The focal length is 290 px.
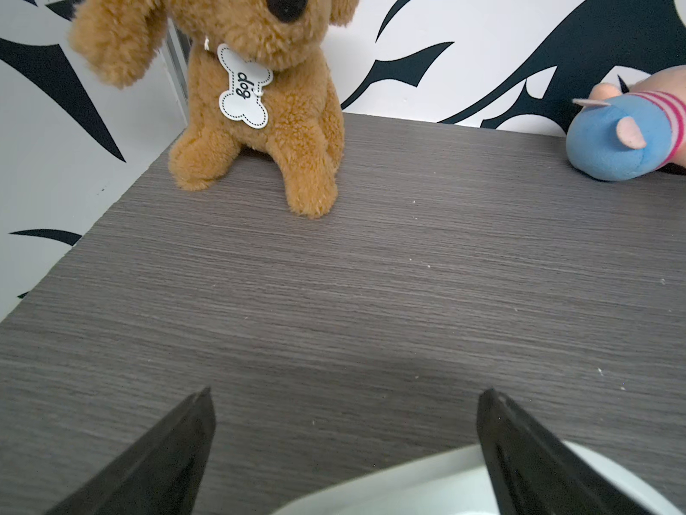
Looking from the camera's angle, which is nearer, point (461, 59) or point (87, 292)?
point (87, 292)

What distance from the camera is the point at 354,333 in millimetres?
187

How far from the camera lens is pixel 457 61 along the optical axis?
369 mm

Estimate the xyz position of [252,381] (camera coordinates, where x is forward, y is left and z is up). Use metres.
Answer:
(0.166, 0.052, -0.066)

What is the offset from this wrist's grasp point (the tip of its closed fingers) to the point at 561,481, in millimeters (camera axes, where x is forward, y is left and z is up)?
(-32, -49, 2)

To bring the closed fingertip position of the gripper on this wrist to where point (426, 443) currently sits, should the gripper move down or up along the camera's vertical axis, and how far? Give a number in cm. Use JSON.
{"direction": "down", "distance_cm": 4.2}

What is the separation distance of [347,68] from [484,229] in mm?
281

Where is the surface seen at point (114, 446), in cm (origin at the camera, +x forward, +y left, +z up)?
(14.4, 11.3, -8.7)

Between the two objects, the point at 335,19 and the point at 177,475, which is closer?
the point at 177,475

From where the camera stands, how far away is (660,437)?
0.524ft

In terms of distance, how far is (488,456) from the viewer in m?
0.096

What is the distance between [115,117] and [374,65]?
31.6 centimetres

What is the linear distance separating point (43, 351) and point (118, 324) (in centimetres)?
4.0

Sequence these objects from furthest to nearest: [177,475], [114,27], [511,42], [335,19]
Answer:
[511,42] → [335,19] → [114,27] → [177,475]

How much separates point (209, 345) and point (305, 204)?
12.3cm

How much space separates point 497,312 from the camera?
0.203m

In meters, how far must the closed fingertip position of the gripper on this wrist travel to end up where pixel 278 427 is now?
0.073

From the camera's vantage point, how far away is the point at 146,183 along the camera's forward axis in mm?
277

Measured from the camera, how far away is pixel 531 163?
0.327 meters

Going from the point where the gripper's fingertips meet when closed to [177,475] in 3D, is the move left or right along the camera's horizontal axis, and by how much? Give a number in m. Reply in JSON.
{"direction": "left", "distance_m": 0.046}

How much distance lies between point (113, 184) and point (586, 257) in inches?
18.23

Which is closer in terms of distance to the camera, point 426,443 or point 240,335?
point 426,443

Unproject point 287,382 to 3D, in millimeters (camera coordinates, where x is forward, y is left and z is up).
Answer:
(166, 32, -67)

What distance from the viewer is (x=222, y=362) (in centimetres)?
17.2

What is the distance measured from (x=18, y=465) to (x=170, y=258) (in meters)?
0.125

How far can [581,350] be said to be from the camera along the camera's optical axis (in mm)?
188

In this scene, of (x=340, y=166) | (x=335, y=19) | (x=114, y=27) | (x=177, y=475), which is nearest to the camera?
(x=177, y=475)
